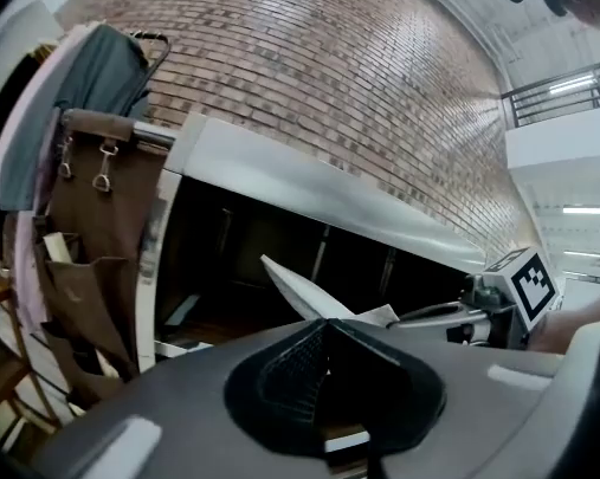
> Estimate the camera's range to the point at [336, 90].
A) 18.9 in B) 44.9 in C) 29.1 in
C) 29.1 in
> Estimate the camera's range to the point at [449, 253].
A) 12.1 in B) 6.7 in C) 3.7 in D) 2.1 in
A) 12.1 in
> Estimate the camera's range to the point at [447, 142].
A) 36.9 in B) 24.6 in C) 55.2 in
A) 36.9 in
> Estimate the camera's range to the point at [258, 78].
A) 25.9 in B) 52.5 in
A) 25.9 in
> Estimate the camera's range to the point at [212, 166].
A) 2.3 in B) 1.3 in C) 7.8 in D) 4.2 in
C) 7.8 in
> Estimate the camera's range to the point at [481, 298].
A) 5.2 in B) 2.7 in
A) 5.2 in
